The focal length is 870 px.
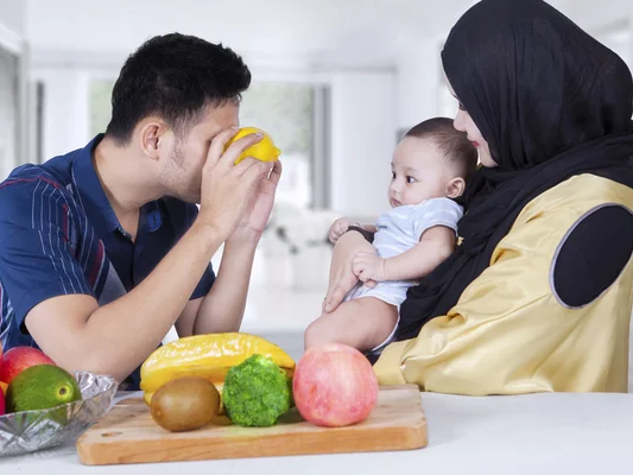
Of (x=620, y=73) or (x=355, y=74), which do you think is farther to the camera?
(x=355, y=74)

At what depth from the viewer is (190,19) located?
8232 millimetres

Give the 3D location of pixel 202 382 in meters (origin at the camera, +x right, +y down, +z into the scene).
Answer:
(-0.14, 0.18, 1.09)

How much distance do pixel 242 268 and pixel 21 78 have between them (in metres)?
4.47

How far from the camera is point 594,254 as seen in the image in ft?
4.63

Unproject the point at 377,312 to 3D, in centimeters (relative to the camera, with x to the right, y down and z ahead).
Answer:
(12, 15, 171)

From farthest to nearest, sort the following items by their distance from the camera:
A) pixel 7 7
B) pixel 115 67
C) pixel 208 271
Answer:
pixel 115 67 → pixel 7 7 → pixel 208 271

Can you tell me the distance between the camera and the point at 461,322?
1.43 metres

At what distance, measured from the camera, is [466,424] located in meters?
1.18

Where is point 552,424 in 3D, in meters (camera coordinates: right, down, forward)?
(0.31, 0.25, 1.16)

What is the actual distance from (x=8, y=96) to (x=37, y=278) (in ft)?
14.4

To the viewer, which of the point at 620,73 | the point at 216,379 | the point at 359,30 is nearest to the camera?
the point at 216,379

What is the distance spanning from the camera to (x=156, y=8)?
7.81 metres

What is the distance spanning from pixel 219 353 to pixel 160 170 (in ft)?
2.22

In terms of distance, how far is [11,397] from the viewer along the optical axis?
3.47ft

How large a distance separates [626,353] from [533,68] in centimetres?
52

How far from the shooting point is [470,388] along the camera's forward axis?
1.40 metres

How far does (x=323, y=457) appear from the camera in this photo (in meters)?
1.04

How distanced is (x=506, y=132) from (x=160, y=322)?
0.70m

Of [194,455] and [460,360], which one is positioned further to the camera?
[460,360]

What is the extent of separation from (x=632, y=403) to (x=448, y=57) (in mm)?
694

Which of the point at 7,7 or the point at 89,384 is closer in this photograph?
the point at 89,384

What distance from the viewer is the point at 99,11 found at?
7.87m
